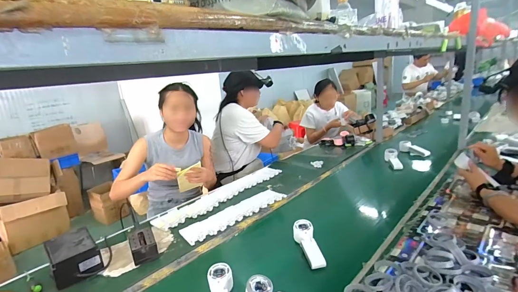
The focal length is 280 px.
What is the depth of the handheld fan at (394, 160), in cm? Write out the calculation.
Opposite edges: (388, 148), (396, 170)
Actual size ≈ 11.4 cm
Size in the image = √((396 − 388)² + (170 − 148)²) = 23 px
Depth = focal length × actual size ÷ size in the image = 280 × 11.4 ÷ 23 = 138.8 cm
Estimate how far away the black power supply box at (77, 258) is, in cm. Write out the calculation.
Opposite edges: (50, 267), (98, 246)
Actual size ≈ 14.9 cm
Size in the image = √((98 − 50)² + (267 − 246)²) = 52 px
Depth = focal length × actual size ÷ size in the image = 280 × 14.9 ÷ 52 = 80.2 cm
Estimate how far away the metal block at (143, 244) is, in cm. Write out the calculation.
Opposite edges: (138, 228), (148, 261)
Actual size ≈ 10.3 cm
Size in the image = √((148 − 138)² + (261 − 228)²) = 34 px
Depth = focal length × actual size ÷ size in the image = 280 × 10.3 ÷ 34 = 84.8 cm
